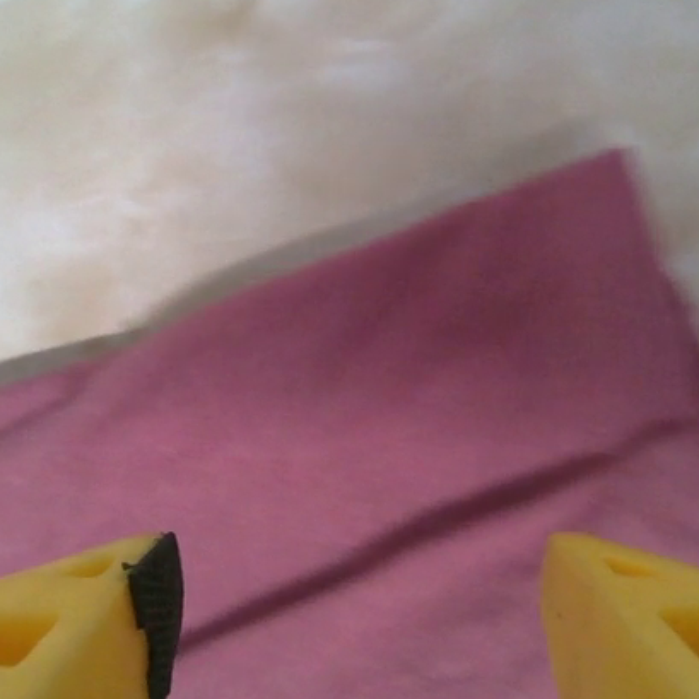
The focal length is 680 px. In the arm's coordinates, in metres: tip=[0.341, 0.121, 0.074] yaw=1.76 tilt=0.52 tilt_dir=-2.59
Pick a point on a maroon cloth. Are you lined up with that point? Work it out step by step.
Maroon cloth: at (364, 441)
Going straight down, the gripper lands at: (412, 472)
Offset right in the picture ≈ -0.012 m
Offset up in the picture ≈ 0.006 m
Picture right, in the arm's axes = (cos(yaw), sin(yaw)) = (cos(1.76), sin(1.76)) = (-0.188, 0.982)
Picture up, in the arm's axes = (-sin(yaw), cos(yaw)) = (-0.982, -0.188)
Move = offset right * picture right + offset up * picture up = -0.012 * (-0.188, 0.982) + 0.006 * (-0.982, -0.188) = (-0.004, -0.013) m
New position = tip + move = (0.341, 0.121) + (-0.004, -0.013) = (0.337, 0.108) m
Distance to move = sqrt((-0.004)^2 + (-0.013)^2) = 0.014 m
Lined up (within 0.02 m)? 0.014 < 0.02, so yes
